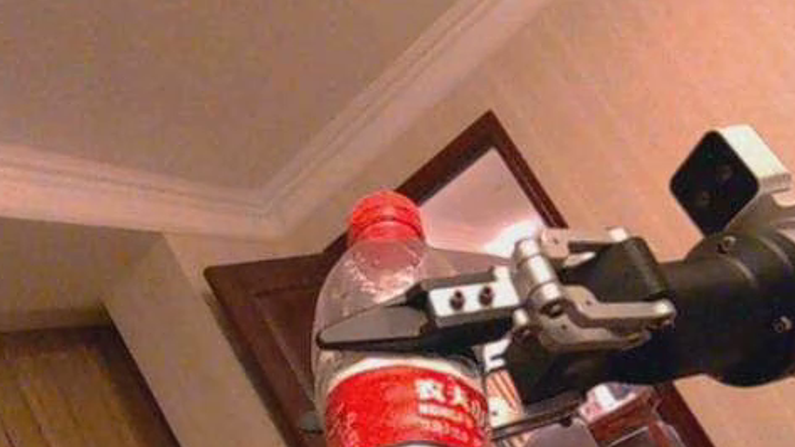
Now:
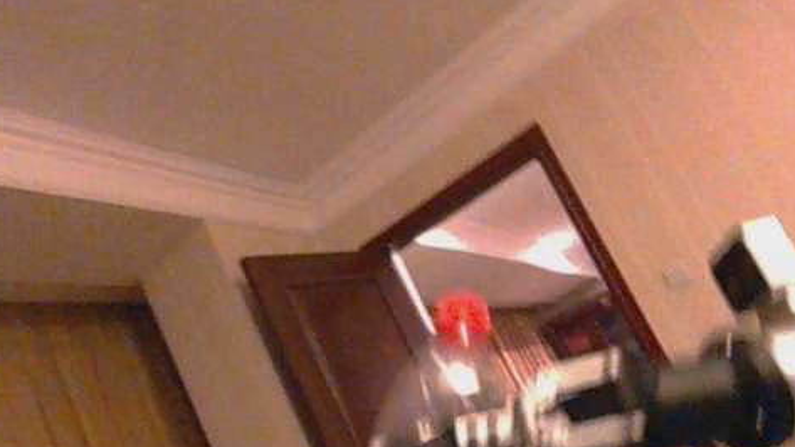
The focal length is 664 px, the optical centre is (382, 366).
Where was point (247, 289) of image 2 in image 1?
[214, 301]
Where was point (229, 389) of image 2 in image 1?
[204, 403]
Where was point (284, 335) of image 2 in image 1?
[256, 343]
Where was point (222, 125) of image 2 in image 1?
[173, 136]
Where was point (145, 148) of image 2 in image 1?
[96, 166]
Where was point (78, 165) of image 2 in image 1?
[27, 187]
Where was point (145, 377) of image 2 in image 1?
[116, 400]
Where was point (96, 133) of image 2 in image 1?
[44, 153]
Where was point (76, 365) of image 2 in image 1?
[44, 394]
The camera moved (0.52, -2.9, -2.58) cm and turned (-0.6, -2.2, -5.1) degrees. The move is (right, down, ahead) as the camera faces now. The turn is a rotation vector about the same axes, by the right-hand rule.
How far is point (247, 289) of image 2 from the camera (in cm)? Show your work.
Match in image 1: (214, 301)
Lens distortion: small
Without the rotation = (214, 301) rotated by (0.6, 2.2, 5.1) degrees = (247, 281)
Disparity in y = 281 - 289 = -8 px, too small to triangulate
Estimated depth ≈ 242.4 cm
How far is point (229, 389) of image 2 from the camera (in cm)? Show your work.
Match in image 1: (204, 403)
Lens distortion: small
Without the rotation = (204, 403) rotated by (0.6, 2.2, 5.1) degrees = (229, 381)
Disparity in y = 381 - 389 = -8 px, too small to triangulate
Estimated depth ≈ 246.4 cm
